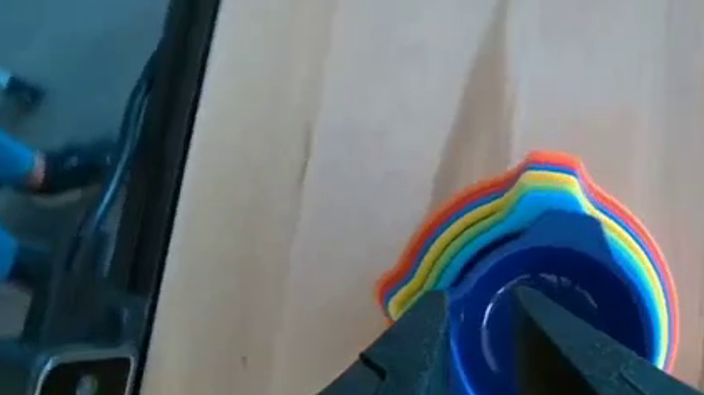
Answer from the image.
<question>how far away is the spot at [102, 65] from the camera in this shot
Tell me briefly.</question>
<answer>That's 1.217 metres.</answer>
<question>in the picture how much farther away the spot at [442, 199] is than the blue cup located at [579, 299]
Tell me briefly.</question>
<answer>Around 0.075 metres, I think.</answer>
<question>hey which is further back, the spot at [391, 284] or the spot at [201, 295]
Tell me briefly.</question>
<answer>the spot at [201, 295]</answer>
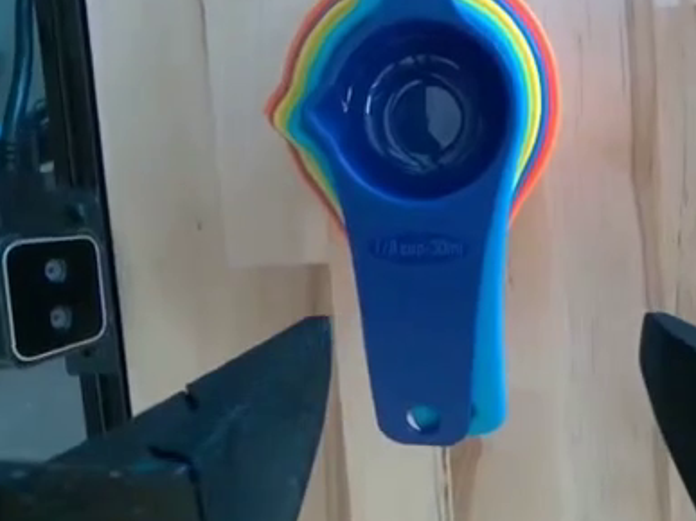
<question>how far away is the measuring cups located at [423, 114] from the camera in this shot
Tell me briefly.</question>
<answer>That's 0.169 metres.</answer>
<question>in the picture how much farther away the spot at [635, 245] is than the blue handle located at [423, 336]
Tell me briefly.</question>
<answer>Around 0.042 metres, I think.</answer>
<question>hey which is further back, the spot at [461, 484] or the spot at [493, 117]
Tell me briefly.</question>
<answer>the spot at [461, 484]</answer>
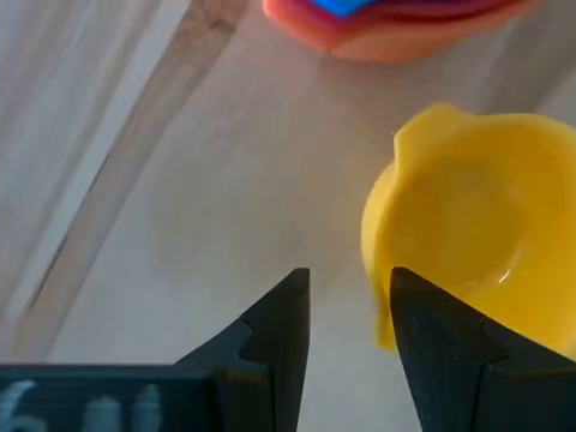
<question>how far away is the yellow cup located at [497, 228] from the camera in this shot
Tell me briefly.</question>
<answer>That's 0.131 metres.</answer>
<question>hey which is further back, the spot at [376, 351] or the spot at [568, 234]
Tell me briefly.</question>
<answer>the spot at [376, 351]</answer>
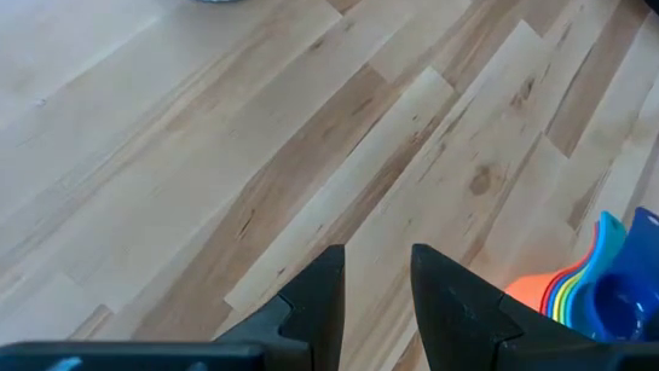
<question>how far away is the spot at [183, 161] from the camera in this shot
Tell me briefly.</question>
<answer>That's 0.287 metres.</answer>
<question>hey which is further back, the spot at [532, 320] or the blue cup located at [622, 291]
Tell me briefly.</question>
<answer>the blue cup located at [622, 291]</answer>
